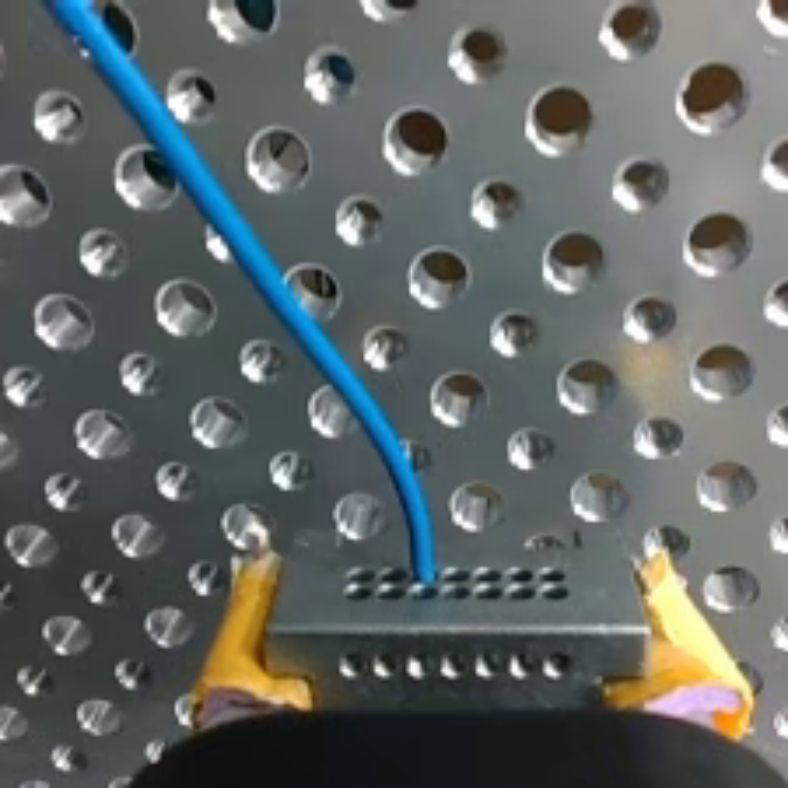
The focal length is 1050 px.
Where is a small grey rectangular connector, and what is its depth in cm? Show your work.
Pixel: (509, 639)
Opposite edges: (271, 627), (646, 632)
Apparent span = sqrt((646 - 271)^2 + (632 - 627)^2) = 375 px
Real span: about 4.0 cm
Depth = focal length * real span / apparent span = 1050 * 4.0 / 375 = 11.2 cm
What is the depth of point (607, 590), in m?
0.119
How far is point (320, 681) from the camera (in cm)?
11.6
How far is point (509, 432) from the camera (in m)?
0.168
